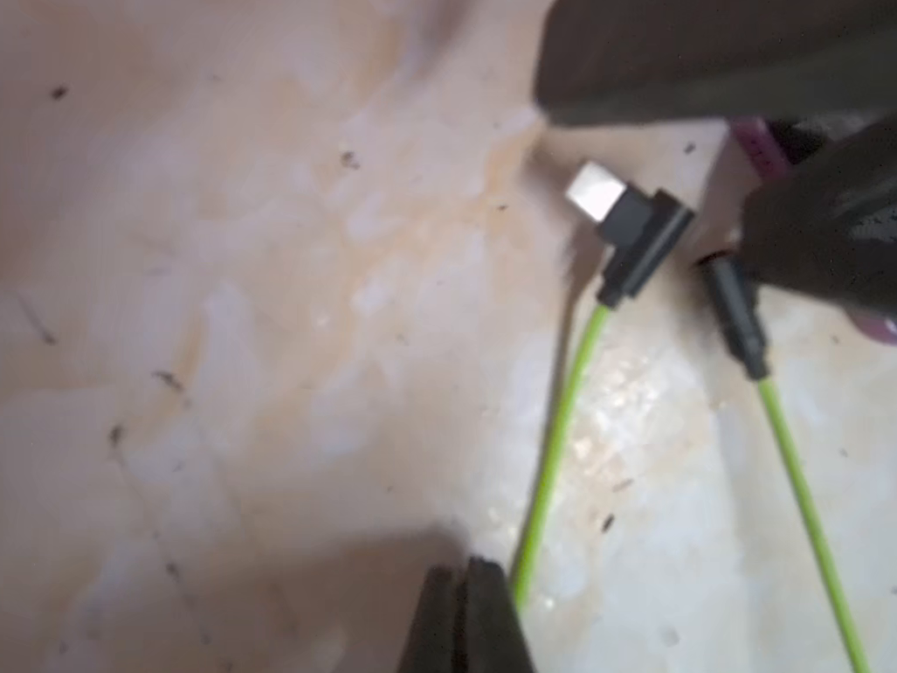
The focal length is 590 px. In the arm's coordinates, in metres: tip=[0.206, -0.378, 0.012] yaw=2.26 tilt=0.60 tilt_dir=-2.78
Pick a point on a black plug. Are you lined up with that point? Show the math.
Black plug: pixel (727, 281)
Going straight down, the gripper lands at: (454, 583)
Offset right in the image ≈ 0.049 m
Offset up in the image ≈ 0.048 m
Image right, in the arm's axes = (cos(yaw), sin(yaw)) = (cos(2.26), sin(2.26)) = (-0.636, 0.772)
Image up, in the arm's axes = (-sin(yaw), cos(yaw)) = (-0.772, -0.636)
Move = offset right * image right + offset up * image up = 0.049 * (-0.636, 0.772) + 0.048 * (-0.772, -0.636) = (-0.068, 0.007) m
Goal = tip + move = (0.206, -0.378) + (-0.068, 0.007) = (0.138, -0.371) m
Length of the move = sqrt((-0.068)^2 + 0.007^2) = 0.068 m
Lined up (within 0.02 m)? 0.068 >= 0.02, so no
